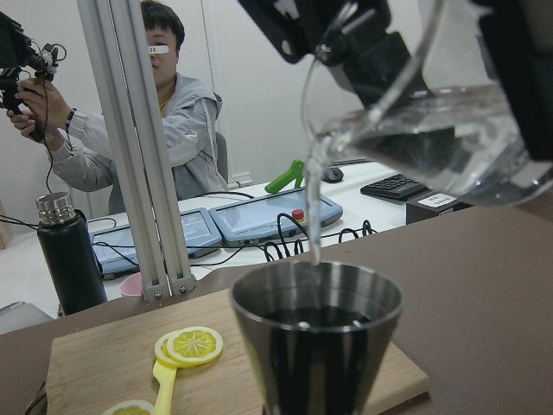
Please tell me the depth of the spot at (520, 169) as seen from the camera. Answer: around 11.5 cm
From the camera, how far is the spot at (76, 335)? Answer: around 46.3 cm
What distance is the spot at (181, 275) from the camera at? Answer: around 54.1 cm
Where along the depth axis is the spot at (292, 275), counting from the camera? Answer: around 12.7 cm
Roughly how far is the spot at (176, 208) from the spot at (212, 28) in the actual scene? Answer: around 208.9 cm
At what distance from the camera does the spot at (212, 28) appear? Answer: around 230.8 cm
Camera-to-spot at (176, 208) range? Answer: around 51.1 cm
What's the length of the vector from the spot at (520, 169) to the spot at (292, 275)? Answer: around 7.4 cm
